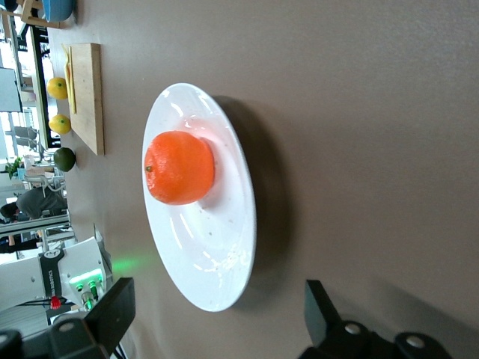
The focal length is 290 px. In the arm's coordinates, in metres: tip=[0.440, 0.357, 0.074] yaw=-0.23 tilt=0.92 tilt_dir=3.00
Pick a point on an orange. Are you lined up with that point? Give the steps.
Orange: at (178, 167)
Spot straight below the gripper: (313, 248)
Offset right in the picture ≈ -0.113 m
Offset up in the picture ≈ 0.053 m
Picture right, in the arm's axes = (cos(yaw), sin(yaw)) = (cos(-0.23), sin(-0.23)) = (0.974, -0.228)
Picture up, in the arm's axes = (-sin(yaw), cos(yaw)) = (0.228, 0.974)
Move = offset right · picture right + offset up · picture up = -0.113 · (0.974, -0.228) + 0.053 · (0.228, 0.974) = (-0.098, 0.077) m
Target = tip + move = (0.440, 0.357) + (-0.098, 0.077) = (0.342, 0.434) m
Distance to move = √((-0.098)² + 0.077²) = 0.125 m
Lined up (within 0.02 m)? 0.125 ≥ 0.02, so no
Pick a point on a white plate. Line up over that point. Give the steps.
White plate: at (205, 237)
Spot straight below the gripper: (313, 248)
Offset right in the picture ≈ -0.144 m
Offset up in the picture ≈ -0.035 m (measured in the arm's xy plane; from this camera angle, the point appears above the landing spot)
Picture right, in the arm's axes = (cos(yaw), sin(yaw)) = (cos(-0.23), sin(-0.23)) = (0.974, -0.228)
Picture up, in the arm's axes = (-sin(yaw), cos(yaw)) = (0.228, 0.974)
Move = offset right · picture right + offset up · picture up = -0.144 · (0.974, -0.228) + (-0.035) · (0.228, 0.974) = (-0.148, -0.001) m
Target = tip + move = (0.440, 0.357) + (-0.148, -0.001) = (0.292, 0.356) m
Distance to move = √((-0.148)² + (-0.001)²) = 0.148 m
Already lined up (within 0.02 m)? 0.148 ≥ 0.02, so no
